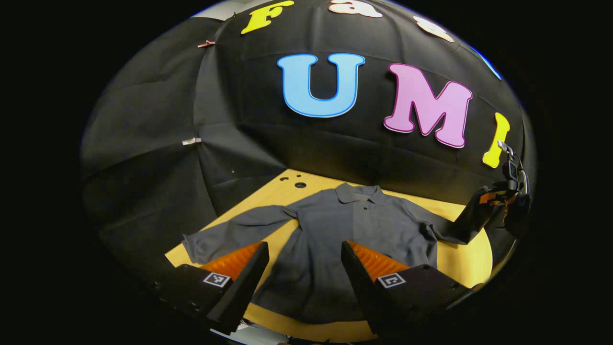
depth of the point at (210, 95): 58 centimetres.
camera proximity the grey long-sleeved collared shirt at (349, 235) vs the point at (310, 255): The point at (310, 255).
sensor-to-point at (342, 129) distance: 56 centimetres.
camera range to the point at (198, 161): 66 centimetres.
